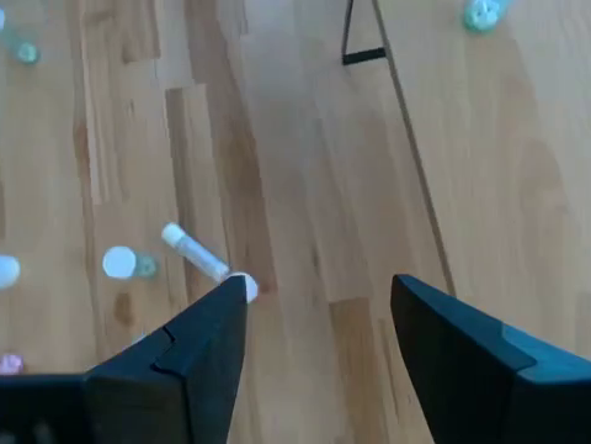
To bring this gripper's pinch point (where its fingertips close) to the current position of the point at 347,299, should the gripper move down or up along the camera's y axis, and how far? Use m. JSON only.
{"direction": "down", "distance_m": 0.054}

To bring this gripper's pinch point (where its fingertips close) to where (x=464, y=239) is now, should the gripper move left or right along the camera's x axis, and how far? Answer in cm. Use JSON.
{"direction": "right", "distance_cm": 9.1}

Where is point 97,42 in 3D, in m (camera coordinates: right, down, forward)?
(-0.219, -0.199, 0.436)

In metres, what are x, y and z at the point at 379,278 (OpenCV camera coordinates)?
(0.081, 0.054, 0.384)

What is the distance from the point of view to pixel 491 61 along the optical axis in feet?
0.851

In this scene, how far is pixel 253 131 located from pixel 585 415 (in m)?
0.391

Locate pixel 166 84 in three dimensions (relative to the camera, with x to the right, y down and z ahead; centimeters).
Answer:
(-13.8, -14.7, 42.4)

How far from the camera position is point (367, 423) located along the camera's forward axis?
0.362 metres

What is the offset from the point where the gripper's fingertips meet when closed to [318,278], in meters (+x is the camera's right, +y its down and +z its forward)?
(0.013, 0.035, 0.276)

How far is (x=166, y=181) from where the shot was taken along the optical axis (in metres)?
0.405

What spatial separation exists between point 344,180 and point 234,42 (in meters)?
0.193

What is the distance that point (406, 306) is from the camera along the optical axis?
95mm

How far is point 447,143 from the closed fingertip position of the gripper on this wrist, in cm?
17.7

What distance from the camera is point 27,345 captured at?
380 millimetres

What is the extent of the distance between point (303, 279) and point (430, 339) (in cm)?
30.4

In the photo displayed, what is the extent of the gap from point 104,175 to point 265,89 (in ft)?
0.624

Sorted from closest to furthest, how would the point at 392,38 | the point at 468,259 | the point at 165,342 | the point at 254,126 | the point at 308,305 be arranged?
the point at 165,342 < the point at 468,259 < the point at 392,38 < the point at 308,305 < the point at 254,126

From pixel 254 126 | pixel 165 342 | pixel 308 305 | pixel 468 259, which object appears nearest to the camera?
pixel 165 342

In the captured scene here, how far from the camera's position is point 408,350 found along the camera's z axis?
96mm

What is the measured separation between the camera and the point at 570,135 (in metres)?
0.250

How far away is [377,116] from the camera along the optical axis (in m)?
0.411

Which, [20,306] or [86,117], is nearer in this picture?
[20,306]

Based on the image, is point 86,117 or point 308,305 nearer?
point 308,305

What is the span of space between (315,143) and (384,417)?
0.879 feet

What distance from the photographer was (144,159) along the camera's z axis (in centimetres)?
41.0

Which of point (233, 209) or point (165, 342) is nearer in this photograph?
point (165, 342)

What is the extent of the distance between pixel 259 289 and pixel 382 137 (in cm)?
19.5
